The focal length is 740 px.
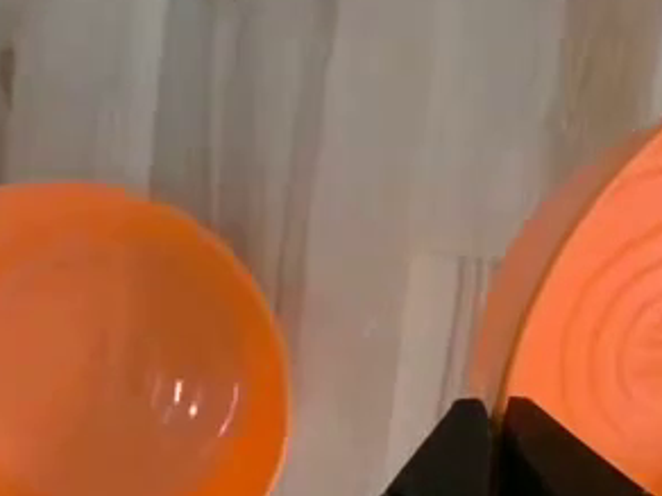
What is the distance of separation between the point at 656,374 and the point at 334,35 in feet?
0.529

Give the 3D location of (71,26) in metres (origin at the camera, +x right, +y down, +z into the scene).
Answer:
(-0.082, -0.070, 0.253)

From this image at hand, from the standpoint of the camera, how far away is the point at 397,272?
253 millimetres

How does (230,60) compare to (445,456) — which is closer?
(445,456)

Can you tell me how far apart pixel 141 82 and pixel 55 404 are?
10.9cm

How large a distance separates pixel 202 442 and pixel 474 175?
0.426 feet

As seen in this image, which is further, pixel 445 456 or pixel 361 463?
pixel 361 463

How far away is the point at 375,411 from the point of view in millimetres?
252

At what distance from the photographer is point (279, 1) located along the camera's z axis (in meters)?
0.254

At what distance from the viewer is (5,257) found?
0.244m

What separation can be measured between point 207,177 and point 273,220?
2.6 cm

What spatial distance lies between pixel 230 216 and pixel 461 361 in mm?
93

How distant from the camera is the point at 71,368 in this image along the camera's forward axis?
0.817ft

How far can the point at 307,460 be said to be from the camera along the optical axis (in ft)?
0.825

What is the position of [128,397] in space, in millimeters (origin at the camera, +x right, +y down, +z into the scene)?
(-66, 50, 249)

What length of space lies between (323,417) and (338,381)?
0.014 m

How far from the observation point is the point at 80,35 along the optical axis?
253 mm

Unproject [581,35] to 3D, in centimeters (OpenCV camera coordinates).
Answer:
(8.9, -7.5, 25.5)

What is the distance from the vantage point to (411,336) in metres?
0.253

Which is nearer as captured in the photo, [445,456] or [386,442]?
[445,456]

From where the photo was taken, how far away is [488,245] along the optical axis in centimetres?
25.3
